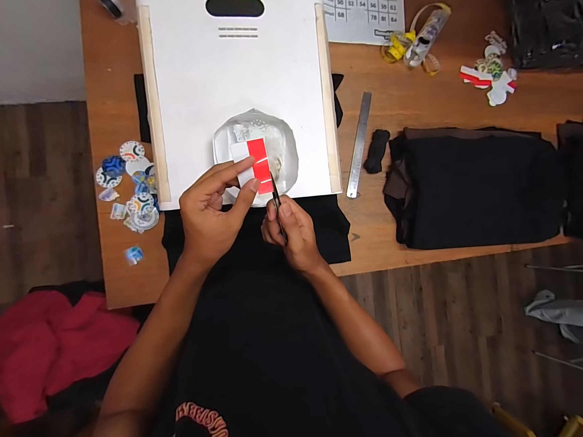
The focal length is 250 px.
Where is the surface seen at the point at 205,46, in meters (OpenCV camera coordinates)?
(-0.183, -0.369, 0.543)

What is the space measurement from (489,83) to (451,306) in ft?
4.659

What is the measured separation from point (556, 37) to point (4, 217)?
7.908ft

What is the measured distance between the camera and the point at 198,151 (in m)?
0.544

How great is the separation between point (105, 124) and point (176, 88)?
28.0 cm

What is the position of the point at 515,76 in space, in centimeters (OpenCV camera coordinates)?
(73.8, -47.0, 83.8)

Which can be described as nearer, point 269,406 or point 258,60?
point 269,406

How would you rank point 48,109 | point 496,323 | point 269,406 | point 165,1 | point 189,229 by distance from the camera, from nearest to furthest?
point 189,229
point 269,406
point 165,1
point 48,109
point 496,323

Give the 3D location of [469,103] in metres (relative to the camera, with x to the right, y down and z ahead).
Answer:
(0.587, -0.380, 0.838)

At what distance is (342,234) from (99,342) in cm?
78.6

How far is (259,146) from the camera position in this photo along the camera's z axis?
0.311 metres

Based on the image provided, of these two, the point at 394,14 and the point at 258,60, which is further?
the point at 394,14

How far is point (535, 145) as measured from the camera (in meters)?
0.835

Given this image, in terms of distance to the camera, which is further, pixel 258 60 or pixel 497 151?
pixel 497 151

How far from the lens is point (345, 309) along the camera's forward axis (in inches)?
16.35

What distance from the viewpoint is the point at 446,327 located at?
67.08 inches

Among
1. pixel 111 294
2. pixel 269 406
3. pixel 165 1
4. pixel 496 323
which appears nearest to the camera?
pixel 269 406

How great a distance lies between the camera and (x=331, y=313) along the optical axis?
42.3 cm

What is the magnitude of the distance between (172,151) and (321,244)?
445mm

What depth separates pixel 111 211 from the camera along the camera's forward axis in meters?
0.655

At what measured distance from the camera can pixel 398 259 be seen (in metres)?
0.780

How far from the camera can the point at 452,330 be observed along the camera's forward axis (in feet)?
5.616

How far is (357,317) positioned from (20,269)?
5.887 feet
